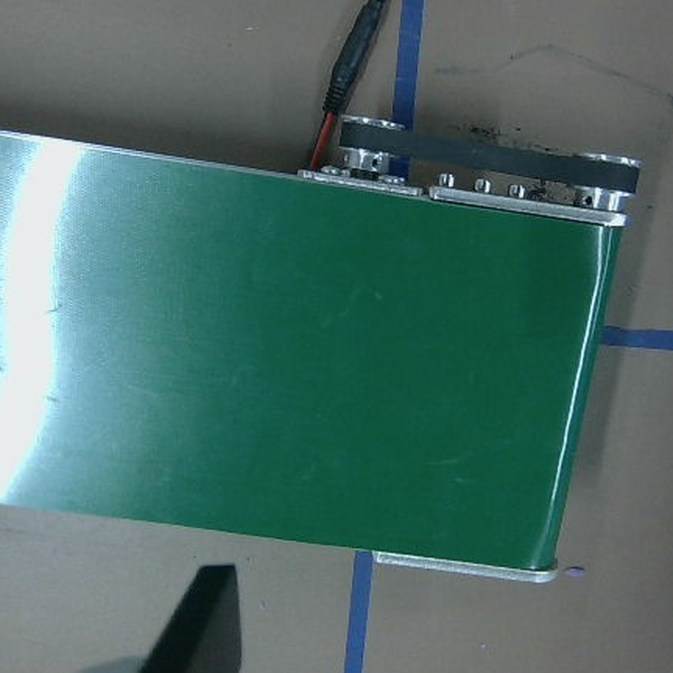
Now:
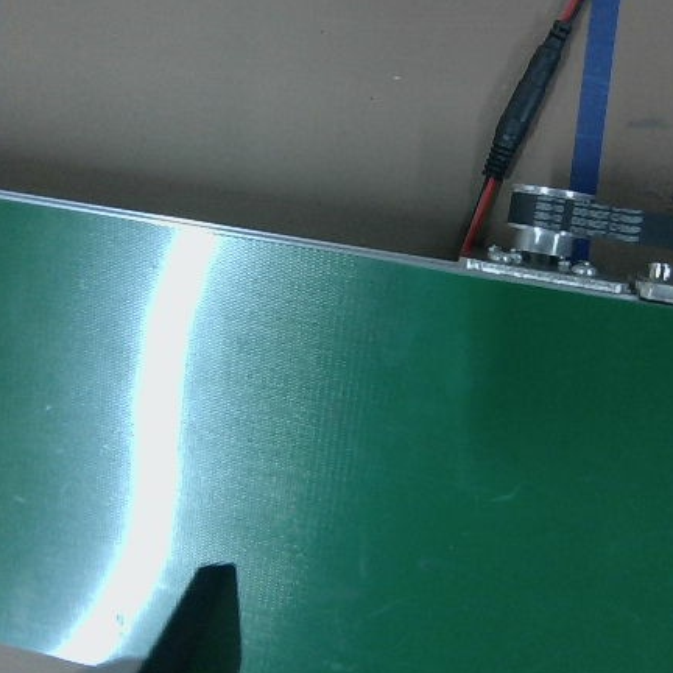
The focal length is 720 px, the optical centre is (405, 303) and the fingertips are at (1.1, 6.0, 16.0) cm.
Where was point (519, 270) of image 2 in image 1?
[342, 178]
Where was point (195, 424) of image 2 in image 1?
[69, 301]
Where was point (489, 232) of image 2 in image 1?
[329, 156]
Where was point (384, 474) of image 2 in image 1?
[234, 337]
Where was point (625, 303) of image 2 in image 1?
[419, 202]
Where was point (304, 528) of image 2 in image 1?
[168, 382]
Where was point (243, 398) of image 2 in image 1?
[111, 279]
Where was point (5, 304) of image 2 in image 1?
out of view
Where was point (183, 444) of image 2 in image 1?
[58, 318]
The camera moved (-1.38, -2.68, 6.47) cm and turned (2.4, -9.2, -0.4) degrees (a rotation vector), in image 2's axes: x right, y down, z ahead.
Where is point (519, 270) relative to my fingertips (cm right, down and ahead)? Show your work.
Same point in image 1: (342, 178)
Lens distortion: small
Corrected for the turn = (342, 178) rotated by (-2.4, 9.2, 0.4) degrees = (459, 209)
Shift in y = 209 - 270 = -61 px
Pixels from centre = 209 - 303 = -94 px
Depth = (focal length × move down - pixels from centre × move ahead) / shift = (720 × (-2.68) - (-94) × 6.47) / (-61) = (-1929.6 - (-608.18)) / (-61) = -1321.42 / (-61) = 21.7 cm
Right of the camera = (x - centre x) × depth / focal length = (519 - 405) × 21.7 / 720 = 3.4 cm
Down from the camera = (y - centre y) × depth / focal length = (270 - 303) × 21.7 / 720 = -1.0 cm
Offset = (right, down, depth) - fingertips = (3.4, -1.0, 21.7) - (1.1, 6.0, 16.0) = (2.3, -7.0, 5.7) cm
Would closing now pinch that exact spot? no
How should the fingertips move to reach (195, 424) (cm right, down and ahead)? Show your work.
Same point in image 1: (69, 301)
Lens distortion: small
Corrected for the turn = (69, 301) rotated by (-2.4, 9.2, 0.4) degrees = (201, 329)
Shift in y = 329 - 424 = -95 px
Pixels from centre = 329 - 303 = 26 px
Depth = (focal length × move down - pixels from centre × move ahead) / shift = (720 × (-2.68) - 26 × 6.47) / (-95) = (-1929.6 - 168.22) / (-95) = -2097.82 / (-95) = 22.1 cm
Right of the camera = (x - centre x) × depth / focal length = (195 - 405) × 22.1 / 720 = -6.4 cm
Down from the camera = (y - centre y) × depth / focal length = (424 - 303) × 22.1 / 720 = 3.7 cm
Offset = (right, down, depth) - fingertips = (-6.4, 3.7, 22.1) - (1.1, 6.0, 16.0) = (-7.5, -2.3, 6.1) cm
Would closing now pinch that exact spot? no
